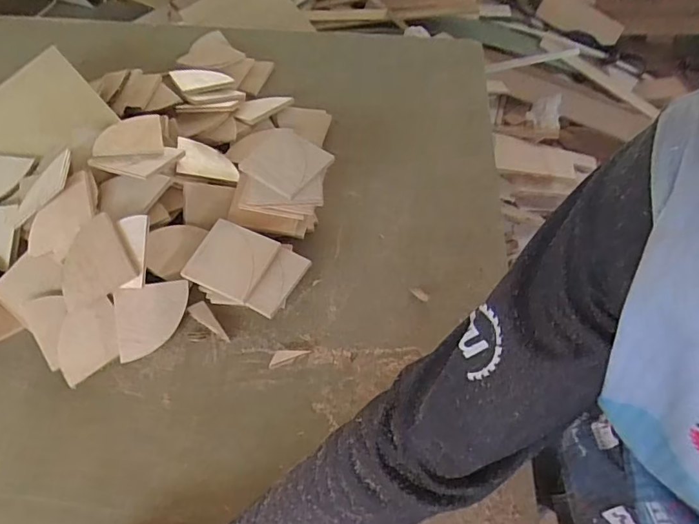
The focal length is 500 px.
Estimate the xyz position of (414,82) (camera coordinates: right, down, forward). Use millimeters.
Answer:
(133, -373, 1053)

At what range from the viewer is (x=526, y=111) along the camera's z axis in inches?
58.79

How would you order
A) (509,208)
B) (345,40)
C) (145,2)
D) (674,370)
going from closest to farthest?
(674,370)
(345,40)
(509,208)
(145,2)

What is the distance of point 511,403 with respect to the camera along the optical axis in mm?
299

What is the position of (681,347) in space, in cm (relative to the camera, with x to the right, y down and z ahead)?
(15.0, 3.9, 23.6)

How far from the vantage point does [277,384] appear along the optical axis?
633mm

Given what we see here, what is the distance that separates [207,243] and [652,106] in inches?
65.13

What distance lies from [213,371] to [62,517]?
0.223m

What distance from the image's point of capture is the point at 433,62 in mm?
1053

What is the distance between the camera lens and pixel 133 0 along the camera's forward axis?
2.317 meters

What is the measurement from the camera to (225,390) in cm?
62.3

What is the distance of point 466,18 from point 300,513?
1581 millimetres

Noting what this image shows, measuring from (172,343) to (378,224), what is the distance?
0.348 meters

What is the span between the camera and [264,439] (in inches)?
23.22

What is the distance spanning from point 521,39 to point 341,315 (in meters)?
1.365

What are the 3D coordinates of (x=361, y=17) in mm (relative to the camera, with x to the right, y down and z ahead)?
(35, -750, 1537)

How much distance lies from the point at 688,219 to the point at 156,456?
22.23 inches

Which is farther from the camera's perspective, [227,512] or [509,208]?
[509,208]

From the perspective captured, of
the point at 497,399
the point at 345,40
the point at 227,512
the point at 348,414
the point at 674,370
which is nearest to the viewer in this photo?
the point at 674,370

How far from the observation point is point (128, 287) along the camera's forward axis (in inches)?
25.15

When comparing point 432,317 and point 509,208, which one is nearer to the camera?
point 432,317

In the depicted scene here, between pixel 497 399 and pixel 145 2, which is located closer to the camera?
pixel 497 399

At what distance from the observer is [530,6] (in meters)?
1.639
